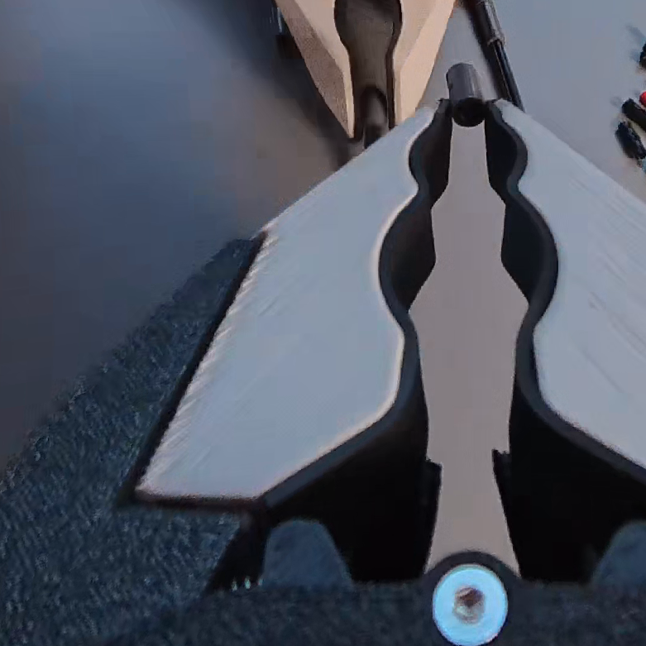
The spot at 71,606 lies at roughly 7 centimeters from the camera.
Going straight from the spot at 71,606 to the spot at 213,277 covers 4 centimeters.
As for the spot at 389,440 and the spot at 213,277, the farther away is the spot at 213,277.
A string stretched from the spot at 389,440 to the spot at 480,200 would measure 16 centimeters.
